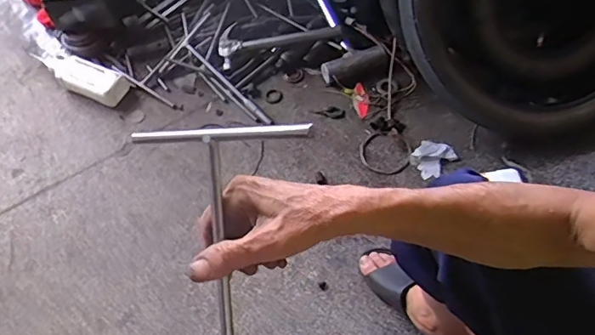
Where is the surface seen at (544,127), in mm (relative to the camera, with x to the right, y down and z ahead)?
(511, -84, 1060)

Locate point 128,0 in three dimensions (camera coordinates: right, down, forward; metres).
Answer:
(-0.449, -0.445, 1.364)

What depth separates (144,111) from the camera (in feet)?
3.915

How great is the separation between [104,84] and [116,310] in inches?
20.88

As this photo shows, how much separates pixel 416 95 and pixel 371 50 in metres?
0.151

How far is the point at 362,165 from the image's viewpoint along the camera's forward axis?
108.5 cm

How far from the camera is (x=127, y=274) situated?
975 millimetres

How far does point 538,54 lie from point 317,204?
36.87 inches

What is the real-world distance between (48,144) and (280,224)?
3.159 feet

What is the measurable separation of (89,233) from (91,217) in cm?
4.0

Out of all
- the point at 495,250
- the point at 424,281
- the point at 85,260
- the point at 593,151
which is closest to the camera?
the point at 495,250

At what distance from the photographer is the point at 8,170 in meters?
1.120

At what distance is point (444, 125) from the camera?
1.147 metres

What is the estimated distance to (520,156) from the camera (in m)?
1.109

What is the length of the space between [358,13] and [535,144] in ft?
1.767

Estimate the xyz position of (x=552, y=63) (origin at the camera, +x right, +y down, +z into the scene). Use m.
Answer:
(0.549, -0.224, 1.101)

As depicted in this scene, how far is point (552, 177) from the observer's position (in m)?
1.069

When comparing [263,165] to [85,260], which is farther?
[263,165]

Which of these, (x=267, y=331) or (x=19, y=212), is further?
(x=19, y=212)

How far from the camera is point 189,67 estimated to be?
1.226 metres

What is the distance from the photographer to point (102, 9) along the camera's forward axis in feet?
4.143

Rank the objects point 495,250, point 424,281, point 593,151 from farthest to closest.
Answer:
point 593,151 > point 424,281 > point 495,250

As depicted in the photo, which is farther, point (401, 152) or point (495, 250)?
point (401, 152)
